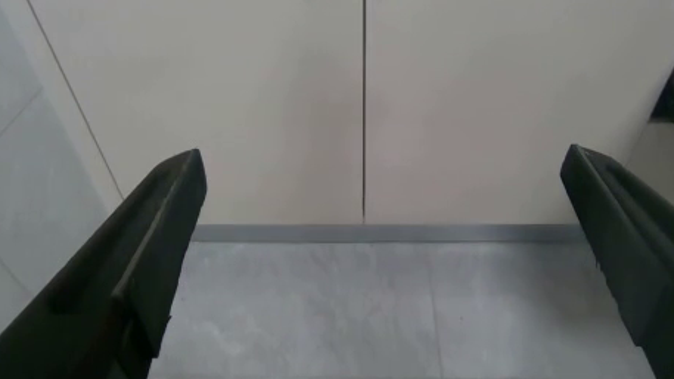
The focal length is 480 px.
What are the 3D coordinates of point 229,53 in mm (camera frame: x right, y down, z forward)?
(-145, -183, 650)

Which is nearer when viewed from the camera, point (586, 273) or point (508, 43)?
point (508, 43)

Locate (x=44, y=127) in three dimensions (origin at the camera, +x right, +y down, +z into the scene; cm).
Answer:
(-41.6, -8.8, 69.1)

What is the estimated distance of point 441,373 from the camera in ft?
2.66

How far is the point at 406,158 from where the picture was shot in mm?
781

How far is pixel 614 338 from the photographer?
2.738 feet

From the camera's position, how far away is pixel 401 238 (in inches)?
39.37

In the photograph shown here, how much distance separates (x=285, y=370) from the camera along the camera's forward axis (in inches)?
32.44

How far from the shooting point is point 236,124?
0.73m

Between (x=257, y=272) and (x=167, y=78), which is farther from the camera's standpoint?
(x=257, y=272)

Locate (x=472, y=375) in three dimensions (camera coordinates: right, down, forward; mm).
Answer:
(229, 314, 806)

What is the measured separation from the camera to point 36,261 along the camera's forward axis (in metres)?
0.68

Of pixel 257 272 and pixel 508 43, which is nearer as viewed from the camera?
pixel 508 43

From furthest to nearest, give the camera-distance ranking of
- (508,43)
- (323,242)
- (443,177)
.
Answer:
(323,242) > (443,177) > (508,43)

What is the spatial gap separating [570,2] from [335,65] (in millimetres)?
308

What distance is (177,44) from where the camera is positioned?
25.21 inches

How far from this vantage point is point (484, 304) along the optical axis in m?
0.89

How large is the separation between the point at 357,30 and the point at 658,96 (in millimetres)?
448

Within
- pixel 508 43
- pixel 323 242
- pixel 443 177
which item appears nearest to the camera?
pixel 508 43

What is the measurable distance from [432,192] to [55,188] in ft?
1.95

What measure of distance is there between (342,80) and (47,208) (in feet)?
1.52

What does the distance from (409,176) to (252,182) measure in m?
0.26

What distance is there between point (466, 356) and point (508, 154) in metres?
0.36
